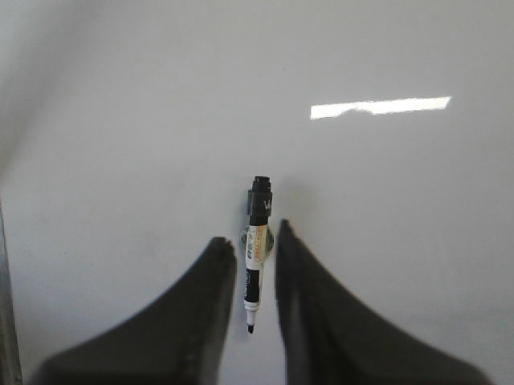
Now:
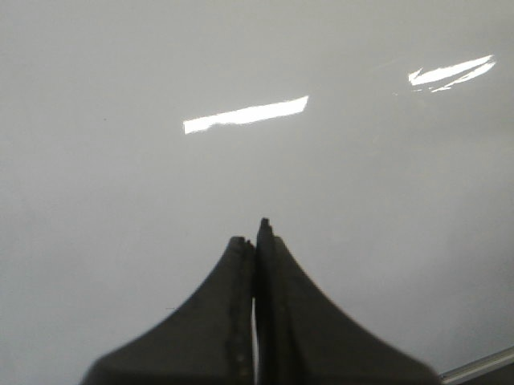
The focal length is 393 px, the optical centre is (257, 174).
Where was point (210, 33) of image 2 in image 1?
out of view
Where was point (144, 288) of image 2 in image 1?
hidden
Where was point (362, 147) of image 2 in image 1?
out of view
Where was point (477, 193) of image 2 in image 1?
out of view
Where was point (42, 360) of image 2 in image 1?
hidden
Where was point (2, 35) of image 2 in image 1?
out of view
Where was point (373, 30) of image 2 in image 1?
out of view
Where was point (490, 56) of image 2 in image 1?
out of view
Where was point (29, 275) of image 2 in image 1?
[195, 211]
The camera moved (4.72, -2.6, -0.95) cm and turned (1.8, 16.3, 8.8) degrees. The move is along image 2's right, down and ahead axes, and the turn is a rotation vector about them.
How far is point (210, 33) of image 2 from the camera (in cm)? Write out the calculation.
Same point in image 1: out of view, so can't triangulate
Depth by eye ≈ 37.5 cm
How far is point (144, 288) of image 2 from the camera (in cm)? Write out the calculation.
Same point in image 1: hidden, so can't triangulate
Depth by eye ≈ 36.5 cm
